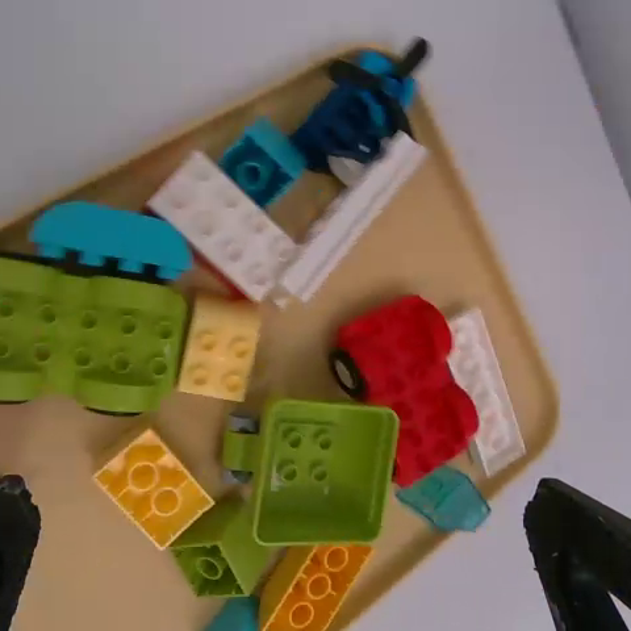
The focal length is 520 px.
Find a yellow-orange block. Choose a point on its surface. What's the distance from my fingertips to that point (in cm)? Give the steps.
Where the fingertips would meet: pixel (279, 506), depth: about 9.5 cm
Yellow-orange block: pixel (154, 488), depth: about 23.5 cm
Ahead = object depth - fingertip depth = 23.5 - 9.5 = 14.0 cm
Right of the fingertips: about -5.7 cm
Down from the fingertips: about 4.3 cm
Straight-line distance = sqrt(ahead^2 + right^2 + down^2) = sqrt(14.0^2 + (-5.7)^2 + 4.3^2) = 15.7 cm
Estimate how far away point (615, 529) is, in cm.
7.2
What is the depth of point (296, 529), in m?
0.238
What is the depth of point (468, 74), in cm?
30.6
